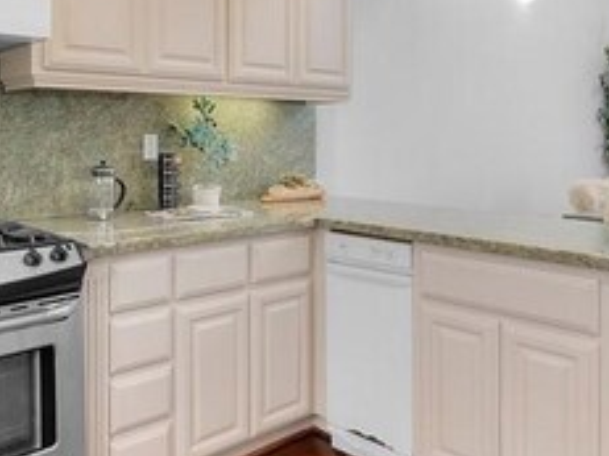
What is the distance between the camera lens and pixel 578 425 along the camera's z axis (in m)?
2.25

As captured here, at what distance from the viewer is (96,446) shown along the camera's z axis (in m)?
2.25

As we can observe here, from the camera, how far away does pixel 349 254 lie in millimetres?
2759

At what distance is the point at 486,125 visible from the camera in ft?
18.1

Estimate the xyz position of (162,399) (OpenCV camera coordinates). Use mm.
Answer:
(-490, 558, 2412)

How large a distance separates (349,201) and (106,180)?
1235mm

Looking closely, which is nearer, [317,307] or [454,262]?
[454,262]

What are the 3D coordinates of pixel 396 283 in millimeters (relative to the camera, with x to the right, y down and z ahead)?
(310, 179, 2623)

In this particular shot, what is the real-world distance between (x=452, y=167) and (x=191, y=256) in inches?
125

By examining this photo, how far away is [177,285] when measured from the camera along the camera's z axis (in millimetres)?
2400

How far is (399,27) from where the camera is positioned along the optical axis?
4.50m

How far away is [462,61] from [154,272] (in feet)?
11.7

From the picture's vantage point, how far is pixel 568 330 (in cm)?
222

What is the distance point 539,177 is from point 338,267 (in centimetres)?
388

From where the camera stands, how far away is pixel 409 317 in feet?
8.56

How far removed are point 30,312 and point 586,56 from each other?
19.7 feet

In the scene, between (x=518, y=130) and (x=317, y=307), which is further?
(x=518, y=130)

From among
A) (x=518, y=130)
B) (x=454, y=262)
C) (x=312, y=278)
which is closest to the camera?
(x=454, y=262)

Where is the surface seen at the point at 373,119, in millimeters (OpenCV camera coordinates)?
(395, -683, 4349)

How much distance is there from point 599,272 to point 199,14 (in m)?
1.69

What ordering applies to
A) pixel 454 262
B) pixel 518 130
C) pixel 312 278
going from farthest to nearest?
pixel 518 130
pixel 312 278
pixel 454 262

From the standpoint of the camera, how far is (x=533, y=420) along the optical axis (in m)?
2.35
